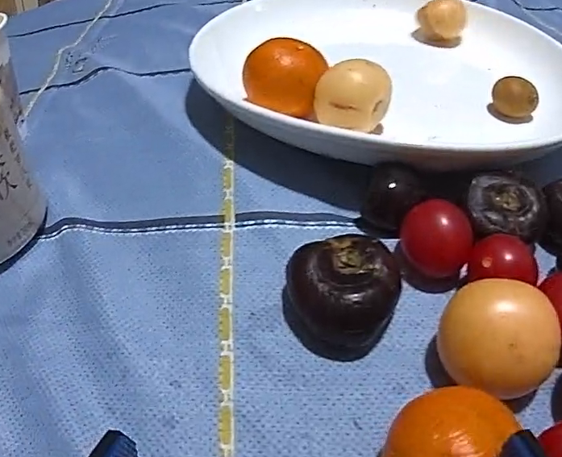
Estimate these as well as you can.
1. What's the distance to pixel 235,247 from the camera position, in centimeters?
21.6 centimeters
2. Between pixel 128,36 and pixel 448,209, what's closest to the camera?
pixel 448,209
3. Estimate the real-world distance between pixel 64,267 and pixel 237,300. Give it in centimeters.
8.7 centimeters
